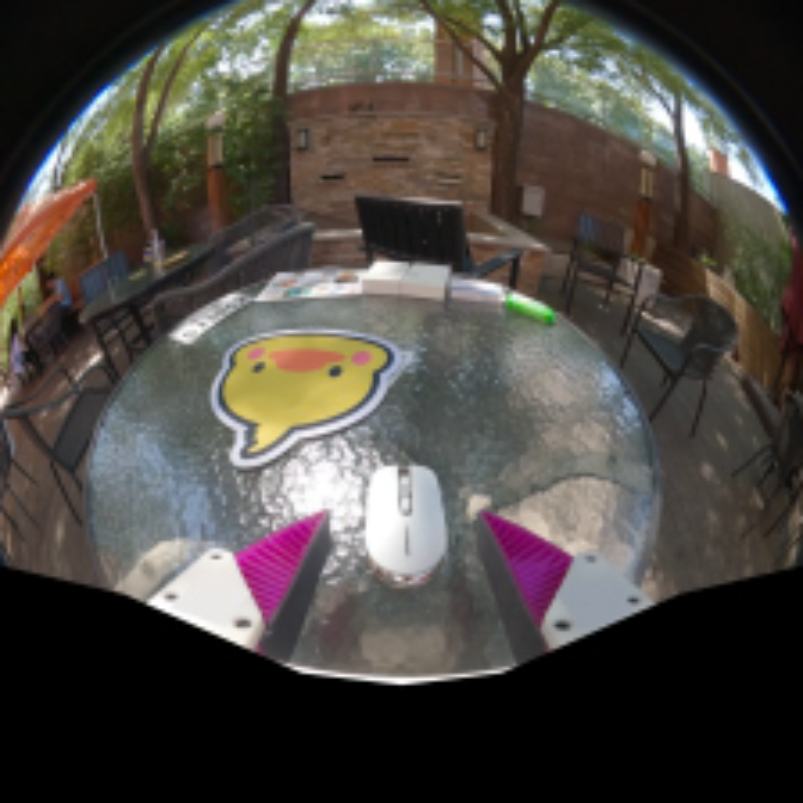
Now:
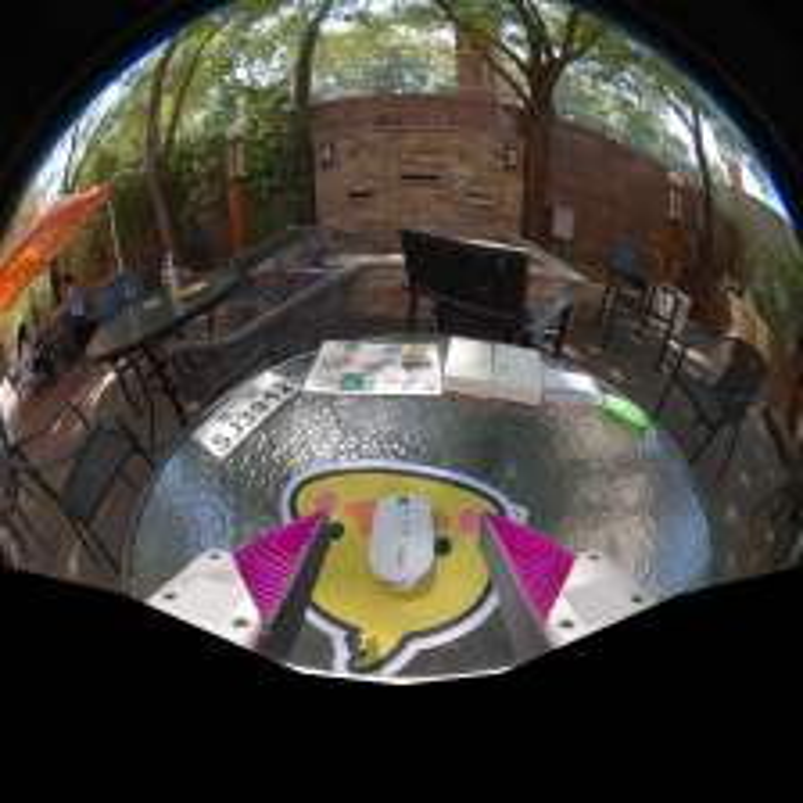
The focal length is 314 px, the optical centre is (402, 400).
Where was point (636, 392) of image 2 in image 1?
[599, 352]
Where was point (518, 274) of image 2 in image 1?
[454, 225]
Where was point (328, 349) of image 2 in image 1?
[280, 277]
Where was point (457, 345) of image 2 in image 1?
[379, 265]
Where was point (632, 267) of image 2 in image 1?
[596, 237]
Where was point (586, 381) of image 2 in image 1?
[493, 286]
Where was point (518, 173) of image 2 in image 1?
[487, 154]
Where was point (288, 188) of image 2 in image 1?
[264, 173]
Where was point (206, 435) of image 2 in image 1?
[177, 332]
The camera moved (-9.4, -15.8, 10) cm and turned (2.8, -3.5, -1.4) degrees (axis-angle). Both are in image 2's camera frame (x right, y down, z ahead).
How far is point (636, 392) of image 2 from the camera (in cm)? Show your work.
Match in image 1: (599, 352)
Lens distortion: too large to triangulate
Estimated depth ≈ 167.5 cm
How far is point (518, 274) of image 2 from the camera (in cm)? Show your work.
Match in image 1: (454, 225)
Lens distortion: too large to triangulate
Estimated depth ≈ 79.1 cm
